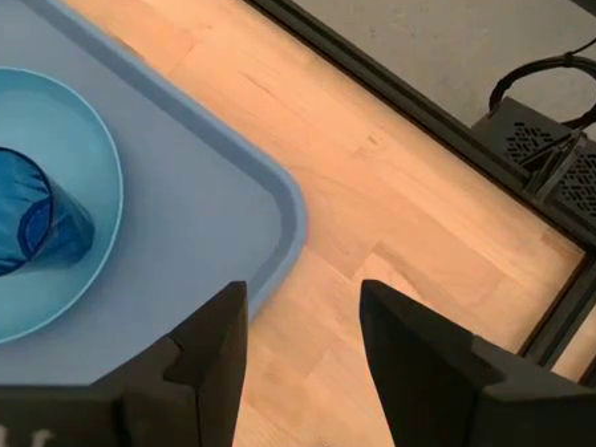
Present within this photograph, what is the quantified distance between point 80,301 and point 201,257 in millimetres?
116

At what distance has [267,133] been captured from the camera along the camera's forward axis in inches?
16.42

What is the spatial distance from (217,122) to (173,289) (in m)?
0.160

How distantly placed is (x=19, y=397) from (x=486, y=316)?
0.418 metres

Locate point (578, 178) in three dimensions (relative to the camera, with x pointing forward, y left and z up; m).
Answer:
(0.726, -0.449, 0.073)

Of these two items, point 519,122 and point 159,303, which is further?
point 519,122

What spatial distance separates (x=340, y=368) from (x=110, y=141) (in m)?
0.285

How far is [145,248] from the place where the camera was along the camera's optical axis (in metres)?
0.386

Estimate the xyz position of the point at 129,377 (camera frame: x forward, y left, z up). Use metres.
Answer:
(0.058, 0.024, -0.022)

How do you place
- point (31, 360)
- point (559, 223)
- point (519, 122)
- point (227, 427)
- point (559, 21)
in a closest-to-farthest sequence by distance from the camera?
point (227, 427) < point (31, 360) < point (559, 223) < point (519, 122) < point (559, 21)

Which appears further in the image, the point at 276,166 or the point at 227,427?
the point at 276,166

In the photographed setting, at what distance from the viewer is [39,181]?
12.60 inches

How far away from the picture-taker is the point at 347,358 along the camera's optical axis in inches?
15.10

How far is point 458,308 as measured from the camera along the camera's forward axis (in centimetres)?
39.8

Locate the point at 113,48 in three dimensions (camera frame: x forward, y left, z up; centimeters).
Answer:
(39.7, 17.8, 16.9)

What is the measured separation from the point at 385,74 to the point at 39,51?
1.136ft

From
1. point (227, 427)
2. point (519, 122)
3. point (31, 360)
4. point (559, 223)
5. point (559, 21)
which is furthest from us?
point (559, 21)

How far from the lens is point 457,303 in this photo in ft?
1.309

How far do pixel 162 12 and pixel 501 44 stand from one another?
1304 mm

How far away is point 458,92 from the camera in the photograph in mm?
1371

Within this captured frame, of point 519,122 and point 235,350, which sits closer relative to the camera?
point 235,350

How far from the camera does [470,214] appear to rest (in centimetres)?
41.5

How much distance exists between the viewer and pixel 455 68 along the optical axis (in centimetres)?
138.8
